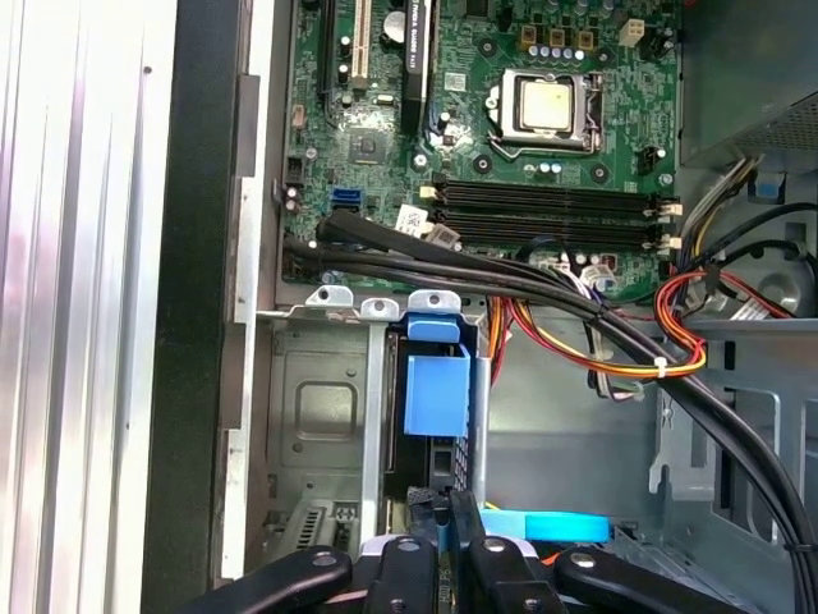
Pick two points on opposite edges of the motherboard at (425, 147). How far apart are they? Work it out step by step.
True size ≈ 24.4 cm
Edge pixels: (288, 147), (674, 149)
Size in the image = √((674 − 288)² + (149 − 147)²) = 386 px
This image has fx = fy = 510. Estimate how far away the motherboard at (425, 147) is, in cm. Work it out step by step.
Distance = focal length × true size ÷ size in the image = 510 × 24.4 ÷ 386 = 32.2 cm
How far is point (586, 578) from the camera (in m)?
0.10
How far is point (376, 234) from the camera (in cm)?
24.1
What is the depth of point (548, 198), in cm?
31.0
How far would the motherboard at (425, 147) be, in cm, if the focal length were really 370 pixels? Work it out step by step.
Distance = focal length × true size ÷ size in the image = 370 × 24.4 ÷ 386 = 23.4 cm
